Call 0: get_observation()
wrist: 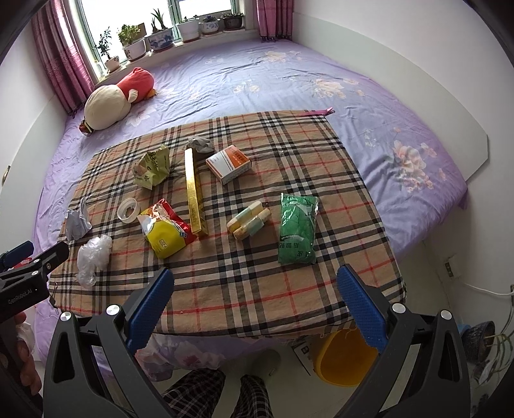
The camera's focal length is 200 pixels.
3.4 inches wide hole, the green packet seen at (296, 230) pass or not yes
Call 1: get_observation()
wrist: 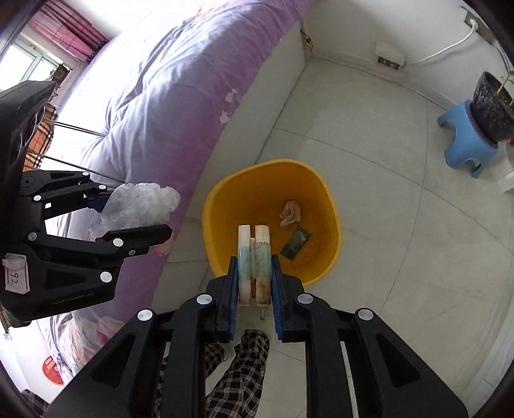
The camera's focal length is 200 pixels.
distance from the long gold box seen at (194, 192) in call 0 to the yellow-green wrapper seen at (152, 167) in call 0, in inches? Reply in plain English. A string stretched from the long gold box seen at (194, 192) in call 0 to the yellow-green wrapper seen at (152, 167) in call 0 would measure 3.9 inches.
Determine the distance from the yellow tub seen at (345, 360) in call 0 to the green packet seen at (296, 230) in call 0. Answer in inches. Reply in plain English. The 3D distance between the yellow tub seen at (345, 360) in call 0 and the green packet seen at (296, 230) in call 0 comes to 28.1 inches.
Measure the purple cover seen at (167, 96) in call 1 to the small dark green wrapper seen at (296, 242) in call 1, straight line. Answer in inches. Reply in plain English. The distance of the purple cover seen at (167, 96) in call 1 from the small dark green wrapper seen at (296, 242) in call 1 is about 17.3 inches.
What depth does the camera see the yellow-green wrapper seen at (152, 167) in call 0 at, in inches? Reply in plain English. The estimated depth of the yellow-green wrapper seen at (152, 167) in call 0 from the camera is 11.0 inches.
